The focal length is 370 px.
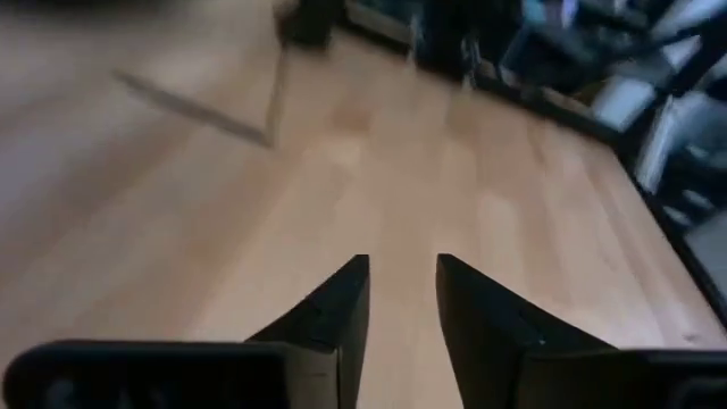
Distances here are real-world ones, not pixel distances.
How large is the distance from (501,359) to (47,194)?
0.292 meters

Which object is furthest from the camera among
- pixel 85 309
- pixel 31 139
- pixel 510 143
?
pixel 510 143

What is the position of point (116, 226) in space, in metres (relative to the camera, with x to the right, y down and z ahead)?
(-0.164, 0.012, 0.239)

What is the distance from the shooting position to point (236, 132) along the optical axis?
0.345 m

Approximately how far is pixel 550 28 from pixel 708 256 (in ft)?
2.309

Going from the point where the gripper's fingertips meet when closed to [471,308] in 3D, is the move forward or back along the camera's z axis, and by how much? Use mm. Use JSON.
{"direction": "back", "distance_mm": 35}

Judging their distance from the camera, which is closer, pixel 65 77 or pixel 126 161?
pixel 126 161

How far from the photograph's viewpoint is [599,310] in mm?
344

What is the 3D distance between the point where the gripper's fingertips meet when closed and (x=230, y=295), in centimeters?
16.1

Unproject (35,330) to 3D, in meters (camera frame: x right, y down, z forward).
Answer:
(-0.168, 0.062, 0.185)

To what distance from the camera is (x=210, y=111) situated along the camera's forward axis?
354 millimetres

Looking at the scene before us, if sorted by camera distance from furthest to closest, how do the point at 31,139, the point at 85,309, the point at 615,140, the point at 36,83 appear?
the point at 615,140 > the point at 36,83 > the point at 31,139 > the point at 85,309

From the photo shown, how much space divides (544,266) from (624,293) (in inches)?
3.76

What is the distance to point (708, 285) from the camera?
1.400 feet

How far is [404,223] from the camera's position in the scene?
1.106ft

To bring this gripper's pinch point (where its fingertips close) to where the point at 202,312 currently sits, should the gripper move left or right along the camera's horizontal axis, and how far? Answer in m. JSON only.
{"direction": "left", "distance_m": 0.108}

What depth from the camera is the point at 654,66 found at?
0.600 m

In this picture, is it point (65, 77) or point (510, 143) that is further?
point (510, 143)

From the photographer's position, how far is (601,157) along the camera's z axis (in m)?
0.633

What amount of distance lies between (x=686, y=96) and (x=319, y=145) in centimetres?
62.2

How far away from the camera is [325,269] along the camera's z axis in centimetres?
27.2

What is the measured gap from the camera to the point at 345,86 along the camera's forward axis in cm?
48.7

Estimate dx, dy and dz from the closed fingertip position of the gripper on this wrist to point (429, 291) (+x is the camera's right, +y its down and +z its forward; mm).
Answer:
(40, 47, 182)

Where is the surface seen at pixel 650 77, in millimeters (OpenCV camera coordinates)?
(476, -219, 610)

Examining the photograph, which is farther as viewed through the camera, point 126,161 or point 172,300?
point 126,161

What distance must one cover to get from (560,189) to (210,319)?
45.7 cm

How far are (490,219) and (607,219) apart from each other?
0.205 metres
